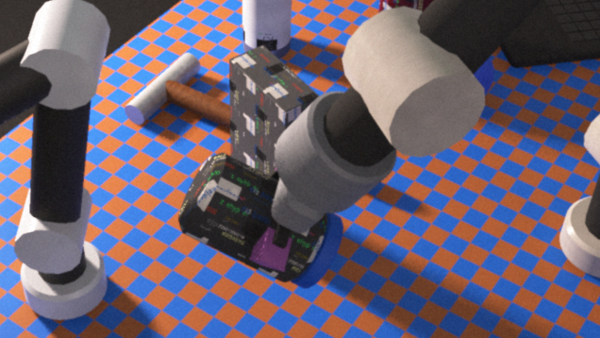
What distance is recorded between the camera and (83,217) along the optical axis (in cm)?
92.3

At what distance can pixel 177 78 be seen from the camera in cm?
118.9

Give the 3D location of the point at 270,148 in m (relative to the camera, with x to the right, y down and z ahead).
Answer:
(-0.027, -0.019, 0.955)

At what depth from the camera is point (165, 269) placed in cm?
101.6

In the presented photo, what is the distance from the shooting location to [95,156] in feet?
3.693

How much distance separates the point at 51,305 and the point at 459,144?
480mm

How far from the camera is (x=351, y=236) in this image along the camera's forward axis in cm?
105.6

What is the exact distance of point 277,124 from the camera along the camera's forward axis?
92.2 cm

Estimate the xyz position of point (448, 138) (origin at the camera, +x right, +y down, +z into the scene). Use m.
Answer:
(0.095, -0.020, 0.665)

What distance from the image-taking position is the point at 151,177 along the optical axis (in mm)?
1106

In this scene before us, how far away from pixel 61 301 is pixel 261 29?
431mm

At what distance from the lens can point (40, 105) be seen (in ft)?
2.649

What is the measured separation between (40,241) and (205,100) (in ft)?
1.047

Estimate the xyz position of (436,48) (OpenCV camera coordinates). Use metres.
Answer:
(0.084, -0.074, 0.643)

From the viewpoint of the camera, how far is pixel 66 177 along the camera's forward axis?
85.8 centimetres

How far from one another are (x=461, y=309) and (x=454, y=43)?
410 mm
